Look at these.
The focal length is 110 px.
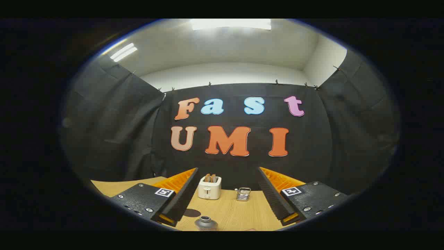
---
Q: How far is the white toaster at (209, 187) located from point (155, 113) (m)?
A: 1.123 metres
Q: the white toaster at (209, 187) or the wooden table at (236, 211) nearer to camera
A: the wooden table
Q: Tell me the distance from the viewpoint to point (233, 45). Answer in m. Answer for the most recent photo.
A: 1.440 metres
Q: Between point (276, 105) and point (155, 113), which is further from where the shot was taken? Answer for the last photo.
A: point (155, 113)
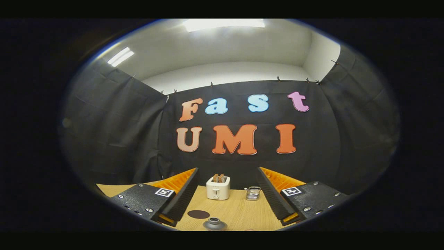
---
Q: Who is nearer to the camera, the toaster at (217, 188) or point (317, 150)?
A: the toaster at (217, 188)
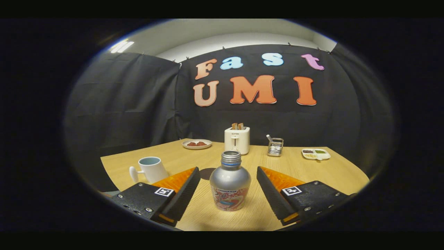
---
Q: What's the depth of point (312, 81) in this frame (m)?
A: 0.655 metres
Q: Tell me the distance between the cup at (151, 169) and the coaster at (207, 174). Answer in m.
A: 0.217 metres
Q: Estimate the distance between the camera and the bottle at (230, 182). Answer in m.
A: 0.170 metres
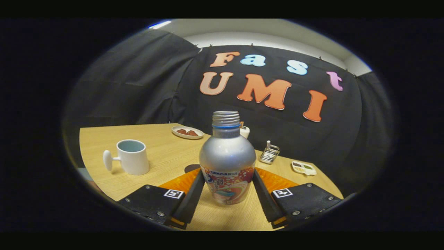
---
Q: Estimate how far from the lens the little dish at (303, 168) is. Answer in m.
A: 0.518 metres
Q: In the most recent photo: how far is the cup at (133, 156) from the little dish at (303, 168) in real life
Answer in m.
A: 0.781 metres
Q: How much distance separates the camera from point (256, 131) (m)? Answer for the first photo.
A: 0.981 metres
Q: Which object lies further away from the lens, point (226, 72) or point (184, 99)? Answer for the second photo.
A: point (226, 72)
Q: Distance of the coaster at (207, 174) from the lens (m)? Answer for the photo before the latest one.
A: 0.416 metres
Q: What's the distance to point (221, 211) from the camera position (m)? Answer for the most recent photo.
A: 0.186 metres
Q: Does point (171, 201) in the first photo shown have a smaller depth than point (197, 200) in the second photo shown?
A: yes
